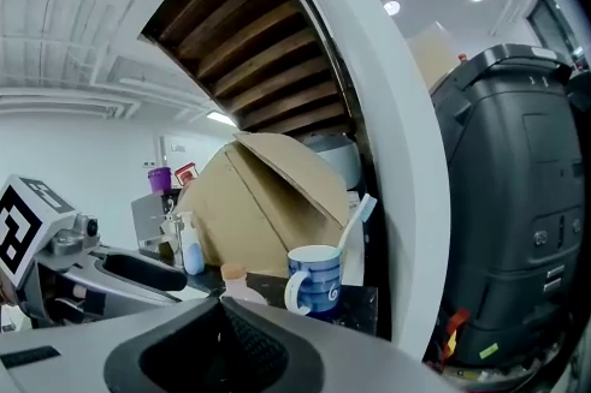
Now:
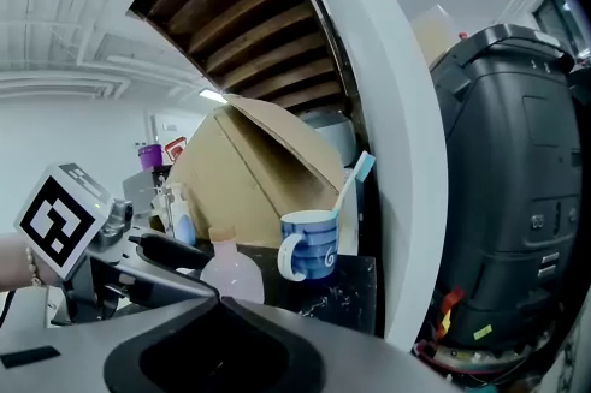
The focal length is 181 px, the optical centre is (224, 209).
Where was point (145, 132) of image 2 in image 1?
[153, 152]
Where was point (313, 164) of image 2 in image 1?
[318, 200]
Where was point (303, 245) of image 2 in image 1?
[309, 282]
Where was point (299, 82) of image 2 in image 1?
[304, 105]
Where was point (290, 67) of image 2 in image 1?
[295, 91]
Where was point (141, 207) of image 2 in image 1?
[151, 233]
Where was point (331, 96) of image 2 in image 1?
[335, 118]
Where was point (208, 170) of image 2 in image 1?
[218, 201]
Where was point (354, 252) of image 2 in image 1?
[359, 280]
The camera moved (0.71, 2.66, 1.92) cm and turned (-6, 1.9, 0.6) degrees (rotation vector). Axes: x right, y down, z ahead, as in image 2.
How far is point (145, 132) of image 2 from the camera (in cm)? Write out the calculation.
Same point in image 1: (153, 152)
Lens distortion: too large to triangulate
Estimated depth: about 261.5 cm
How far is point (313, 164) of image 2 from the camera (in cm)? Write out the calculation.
Same point in image 1: (318, 200)
Lens distortion: too large to triangulate
Estimated depth: about 27.2 cm
